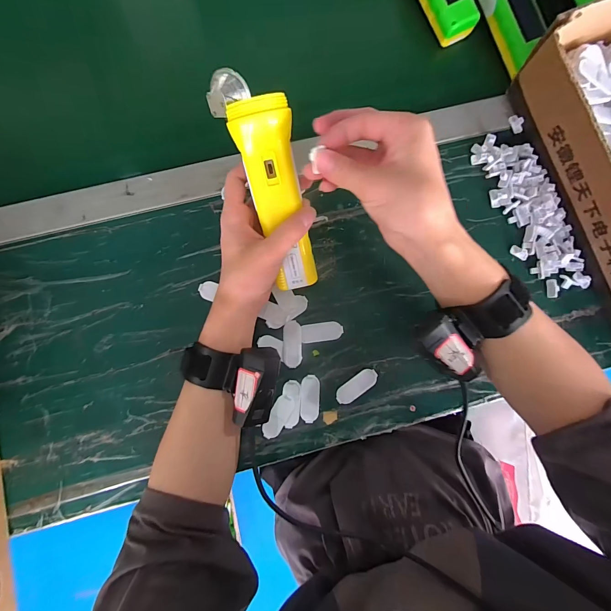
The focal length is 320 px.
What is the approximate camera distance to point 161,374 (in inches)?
13.68

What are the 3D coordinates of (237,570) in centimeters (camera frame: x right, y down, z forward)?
(-6.0, 23.2, 28.2)

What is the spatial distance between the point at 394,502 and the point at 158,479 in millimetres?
284

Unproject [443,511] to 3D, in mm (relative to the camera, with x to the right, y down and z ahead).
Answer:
(172, 257, 402)

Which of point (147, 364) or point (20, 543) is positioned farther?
point (20, 543)

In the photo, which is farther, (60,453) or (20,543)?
(20,543)

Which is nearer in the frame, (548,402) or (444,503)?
(548,402)

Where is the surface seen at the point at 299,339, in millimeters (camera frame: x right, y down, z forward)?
(-6, 37, 349)

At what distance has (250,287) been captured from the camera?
0.943ft

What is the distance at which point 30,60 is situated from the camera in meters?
0.45

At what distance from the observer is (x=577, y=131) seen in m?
0.31

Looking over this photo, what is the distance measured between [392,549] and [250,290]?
339mm

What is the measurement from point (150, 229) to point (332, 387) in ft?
0.87

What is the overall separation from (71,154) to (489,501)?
2.668 feet

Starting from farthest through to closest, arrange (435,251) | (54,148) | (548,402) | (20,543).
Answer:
(20,543)
(54,148)
(548,402)
(435,251)

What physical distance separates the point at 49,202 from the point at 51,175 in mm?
225

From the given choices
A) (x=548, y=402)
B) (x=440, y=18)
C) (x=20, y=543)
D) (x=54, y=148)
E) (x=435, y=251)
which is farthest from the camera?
(x=20, y=543)

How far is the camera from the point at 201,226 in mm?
358

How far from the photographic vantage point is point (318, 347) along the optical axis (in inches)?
14.00

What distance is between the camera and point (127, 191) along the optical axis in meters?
0.35

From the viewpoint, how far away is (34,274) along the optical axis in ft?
1.12

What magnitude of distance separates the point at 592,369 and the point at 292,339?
0.26 metres

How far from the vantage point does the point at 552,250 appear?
366 millimetres
